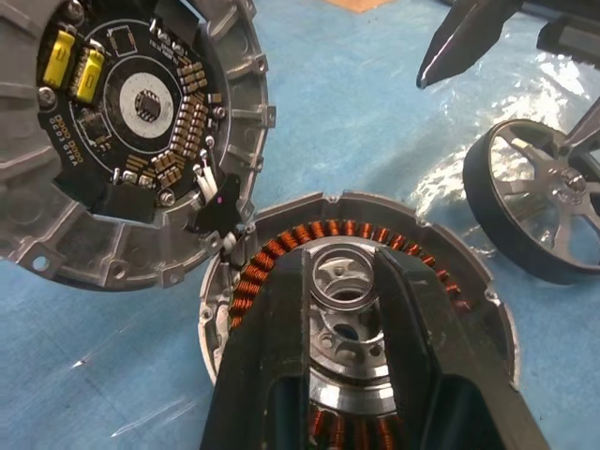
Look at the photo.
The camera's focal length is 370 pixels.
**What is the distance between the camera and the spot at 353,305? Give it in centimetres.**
approximately 11.0 centimetres

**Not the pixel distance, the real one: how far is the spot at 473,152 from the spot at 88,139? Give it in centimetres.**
approximately 16.0 centimetres

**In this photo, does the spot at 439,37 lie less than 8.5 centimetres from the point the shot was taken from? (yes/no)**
no

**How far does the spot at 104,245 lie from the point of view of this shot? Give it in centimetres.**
approximately 8.3 centimetres

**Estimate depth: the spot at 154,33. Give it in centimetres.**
approximately 9.0 centimetres

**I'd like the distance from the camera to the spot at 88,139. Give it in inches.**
approximately 3.2 inches

